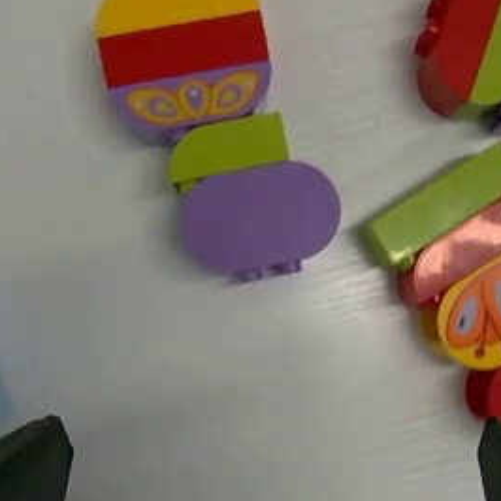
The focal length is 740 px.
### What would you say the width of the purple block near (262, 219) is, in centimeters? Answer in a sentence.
The estimated width of the purple block near (262, 219) is 4 centimeters.

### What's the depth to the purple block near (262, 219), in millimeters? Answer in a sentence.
In camera coordinates, the purple block near (262, 219) has a depth of 286 millimeters.

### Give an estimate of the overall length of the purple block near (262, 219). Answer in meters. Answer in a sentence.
The estimate for the length of the purple block near (262, 219) is 0.06 meters.

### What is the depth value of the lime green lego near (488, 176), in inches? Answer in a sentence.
The distance between the lens and the lime green lego near (488, 176) is 11 inches.

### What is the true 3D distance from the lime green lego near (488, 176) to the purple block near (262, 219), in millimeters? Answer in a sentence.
A straight line from the lime green lego near (488, 176) to the purple block near (262, 219) would be 91 millimeters long.

